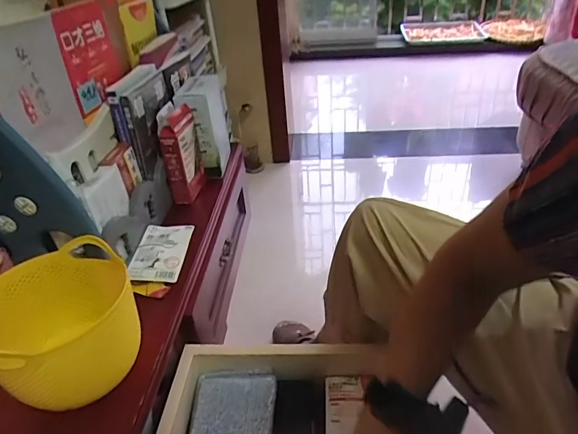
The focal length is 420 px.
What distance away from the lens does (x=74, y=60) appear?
2.108 feet

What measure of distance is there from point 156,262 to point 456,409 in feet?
1.621

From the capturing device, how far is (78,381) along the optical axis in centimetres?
48.6

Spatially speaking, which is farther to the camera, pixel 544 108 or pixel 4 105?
pixel 544 108

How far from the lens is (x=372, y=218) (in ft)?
1.838

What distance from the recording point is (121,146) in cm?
73.1

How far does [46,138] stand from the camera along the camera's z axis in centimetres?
59.5

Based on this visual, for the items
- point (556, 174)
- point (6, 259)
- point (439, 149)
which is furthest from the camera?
point (439, 149)

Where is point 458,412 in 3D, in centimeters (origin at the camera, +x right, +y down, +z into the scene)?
(16.3, 18.7, 39.3)

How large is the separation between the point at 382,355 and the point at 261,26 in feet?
3.697

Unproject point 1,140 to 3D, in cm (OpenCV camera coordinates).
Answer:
(-33.2, -8.8, 50.0)

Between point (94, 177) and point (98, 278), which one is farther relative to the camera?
point (94, 177)

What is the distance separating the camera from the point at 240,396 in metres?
0.603

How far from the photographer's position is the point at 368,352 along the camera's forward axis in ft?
2.100

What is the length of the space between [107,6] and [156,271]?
47.0cm

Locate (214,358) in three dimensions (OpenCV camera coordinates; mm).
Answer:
(-115, 220, 657)

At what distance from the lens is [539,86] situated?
4.209 feet

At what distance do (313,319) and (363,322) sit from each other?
1.629ft

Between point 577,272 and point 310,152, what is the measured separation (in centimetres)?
226.5

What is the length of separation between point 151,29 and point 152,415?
0.802 meters

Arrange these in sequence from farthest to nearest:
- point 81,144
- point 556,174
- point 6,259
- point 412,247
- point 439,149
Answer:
point 439,149 → point 81,144 → point 6,259 → point 412,247 → point 556,174

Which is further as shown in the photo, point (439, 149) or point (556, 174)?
point (439, 149)

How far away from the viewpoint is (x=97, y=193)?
2.111ft
